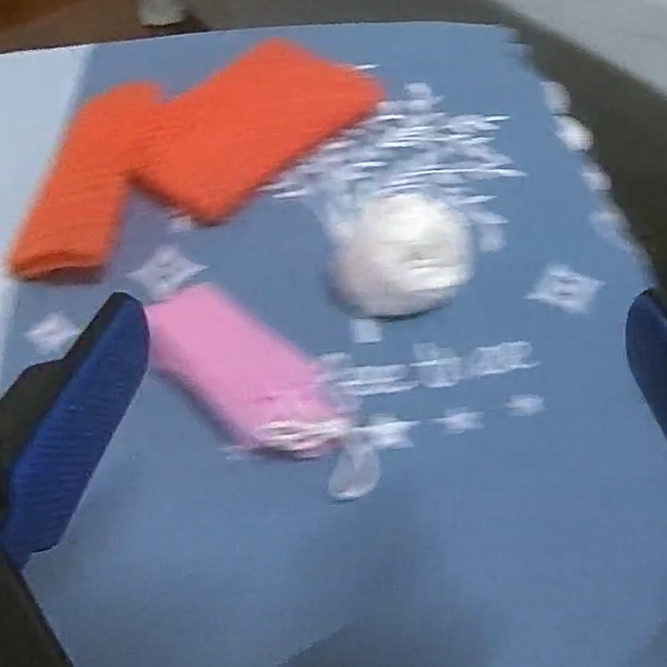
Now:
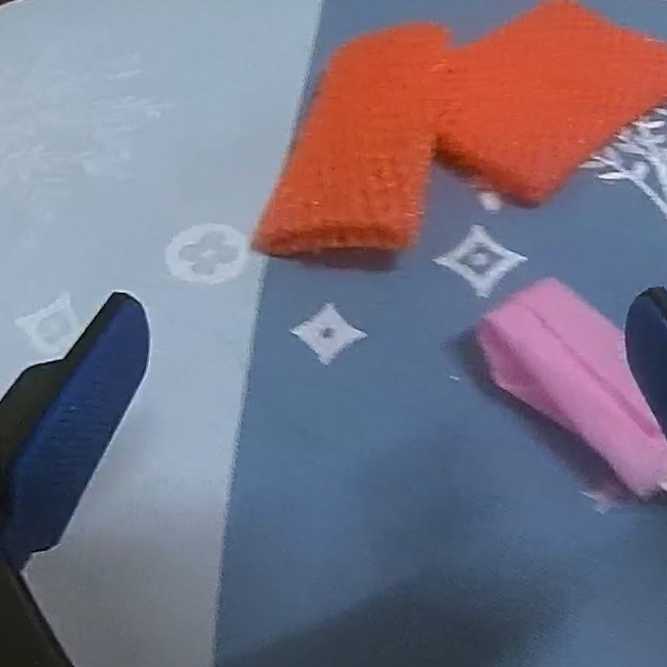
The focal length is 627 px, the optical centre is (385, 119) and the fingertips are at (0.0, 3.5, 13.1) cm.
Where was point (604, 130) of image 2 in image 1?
[283, 155]
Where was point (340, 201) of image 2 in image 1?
[56, 234]
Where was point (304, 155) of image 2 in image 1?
[40, 199]
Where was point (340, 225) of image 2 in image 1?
[53, 252]
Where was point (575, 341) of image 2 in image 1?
[206, 329]
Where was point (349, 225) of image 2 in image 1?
[59, 252]
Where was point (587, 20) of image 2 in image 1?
[290, 59]
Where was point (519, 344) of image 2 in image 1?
[161, 332]
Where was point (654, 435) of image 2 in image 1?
[265, 402]
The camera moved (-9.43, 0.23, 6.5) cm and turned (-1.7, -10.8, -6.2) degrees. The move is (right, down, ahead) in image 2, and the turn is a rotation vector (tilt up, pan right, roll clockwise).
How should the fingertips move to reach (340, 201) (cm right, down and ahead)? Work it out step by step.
In image 1: (56, 234)
Lens distortion: too large to triangulate
Depth: about 22.3 cm
Right of the camera = (x - centre x) * depth / focal length = (340 - 385) * 22.3 / 627 = -1.6 cm
Down from the camera = (y - centre y) * depth / focal length = (201 - 119) * 22.3 / 627 = 2.9 cm
Offset = (right, down, depth) - fingertips = (-1.6, 2.9, 22.3) - (0.0, 3.5, 13.1) = (-1.6, -0.6, 9.2) cm
Is that point where the fingertips would close? no
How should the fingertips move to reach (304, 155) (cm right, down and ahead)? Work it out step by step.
In image 1: (40, 199)
Lens distortion: too large to triangulate
Depth: about 25.2 cm
Right of the camera = (x - centre x) * depth / focal length = (304 - 385) * 25.2 / 627 = -3.3 cm
Down from the camera = (y - centre y) * depth / focal length = (155 - 119) * 25.2 / 627 = 1.4 cm
Offset = (right, down, depth) - fingertips = (-3.3, 1.4, 25.2) - (0.0, 3.5, 13.1) = (-3.3, -2.1, 12.1) cm
Is that point where the fingertips would close? no
